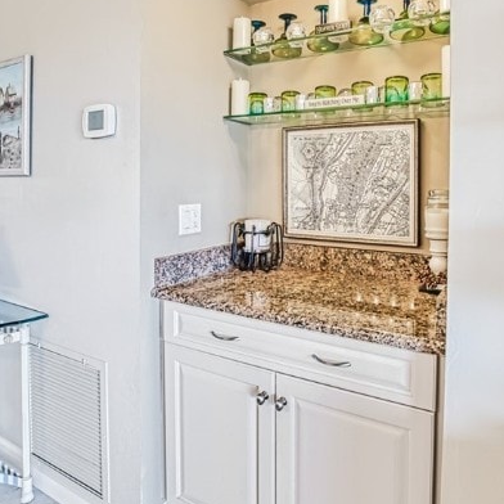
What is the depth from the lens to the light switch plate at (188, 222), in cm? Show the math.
Opposite edges: (189, 203), (189, 235)
Physical size across the view ≈ 12.9 cm
Size in the image = 235 − 203 = 32 px
Focal length ≈ 430 px
Distance from the camera = focal length × physical size / size in the image = 430 × 12.9 / 32 = 173.3 cm
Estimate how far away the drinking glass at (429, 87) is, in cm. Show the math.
Opposite edges: (431, 72), (431, 101)
Physical size across the view ≈ 10.2 cm
Size in the image = 101 − 72 = 29 px
Distance from the camera = focal length × physical size / size in the image = 430 × 10.2 / 29 = 151.2 cm
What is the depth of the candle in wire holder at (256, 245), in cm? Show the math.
Opposite edges: (253, 218), (253, 271)
Physical size across the view ≈ 23.7 cm
Size in the image = 271 − 218 = 53 px
Distance from the camera = focal length × physical size / size in the image = 430 × 23.7 / 53 = 192.3 cm
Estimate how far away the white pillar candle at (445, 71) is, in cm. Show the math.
Opposite edges: (445, 45), (445, 99)
Physical size across the view ≈ 18.1 cm
Size in the image = 99 − 45 = 54 px
Distance from the camera = focal length × physical size / size in the image = 430 × 18.1 / 54 = 144.1 cm
